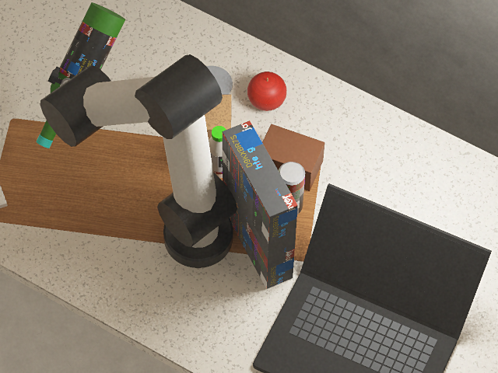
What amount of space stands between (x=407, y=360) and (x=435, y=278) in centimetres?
16.7

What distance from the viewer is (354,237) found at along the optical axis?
125.37 inches

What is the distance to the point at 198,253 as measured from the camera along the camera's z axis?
10.673 feet

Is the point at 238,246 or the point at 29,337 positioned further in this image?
the point at 29,337

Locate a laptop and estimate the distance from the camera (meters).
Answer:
(373,294), 3.218 meters

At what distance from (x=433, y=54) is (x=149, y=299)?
0.830 m

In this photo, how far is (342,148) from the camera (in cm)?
342.0

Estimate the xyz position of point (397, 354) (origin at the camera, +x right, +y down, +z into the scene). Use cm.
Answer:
(28.3, 32.2, 317.1)

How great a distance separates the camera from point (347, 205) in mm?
3163

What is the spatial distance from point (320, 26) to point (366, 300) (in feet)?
2.431

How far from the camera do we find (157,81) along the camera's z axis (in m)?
2.884

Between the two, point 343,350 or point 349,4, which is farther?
point 349,4

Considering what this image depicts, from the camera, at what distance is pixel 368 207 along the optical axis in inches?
123.93

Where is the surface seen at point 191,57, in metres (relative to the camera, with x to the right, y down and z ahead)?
(-0.100, -0.226, 2.910)

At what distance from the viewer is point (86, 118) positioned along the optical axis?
2.991 metres

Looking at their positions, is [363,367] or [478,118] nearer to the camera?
[363,367]

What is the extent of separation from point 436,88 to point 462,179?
1.049 feet

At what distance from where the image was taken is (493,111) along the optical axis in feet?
11.753
